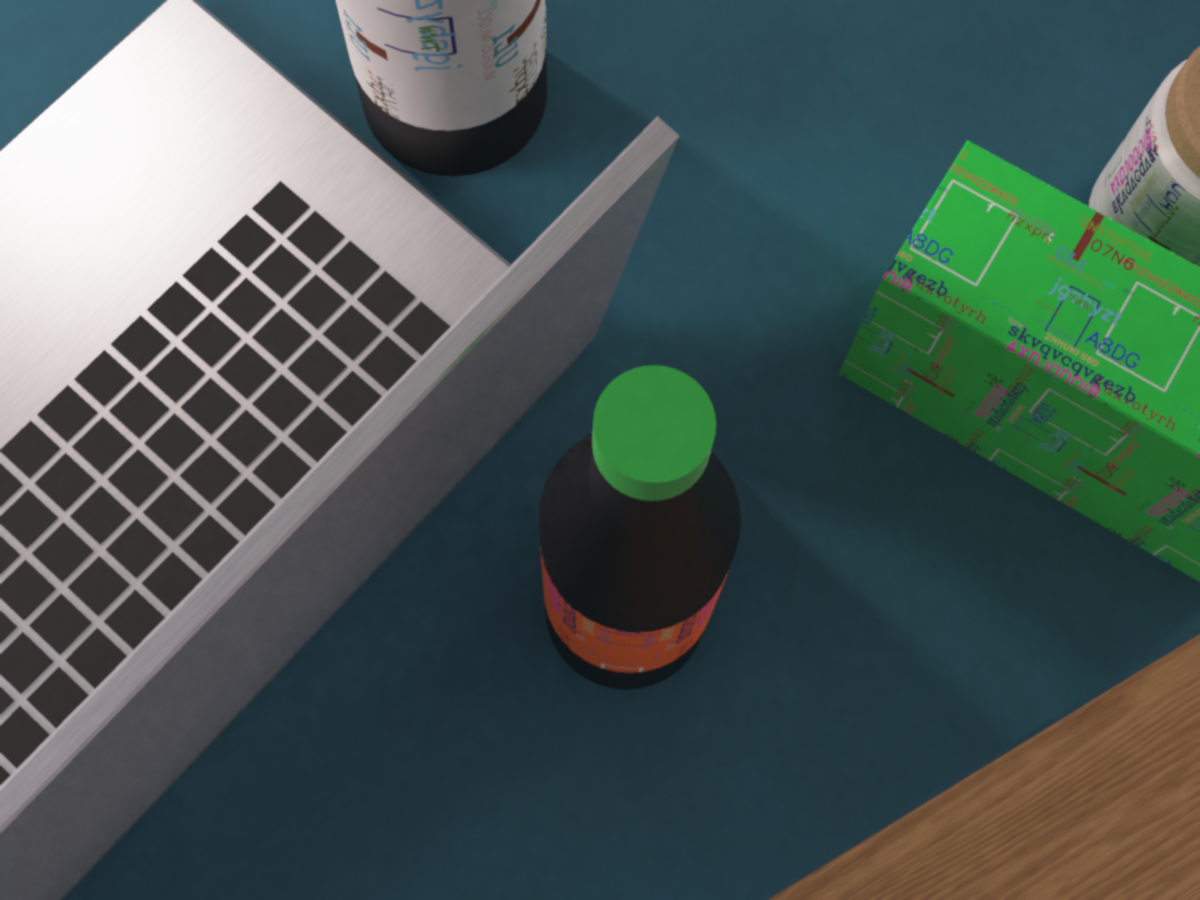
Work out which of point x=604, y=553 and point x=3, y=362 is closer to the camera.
Point x=604, y=553.

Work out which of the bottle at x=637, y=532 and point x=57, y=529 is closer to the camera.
The bottle at x=637, y=532.

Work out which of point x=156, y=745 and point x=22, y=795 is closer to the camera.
Point x=22, y=795.

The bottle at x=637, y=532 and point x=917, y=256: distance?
0.174 metres.

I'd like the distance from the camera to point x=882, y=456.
0.655 metres.

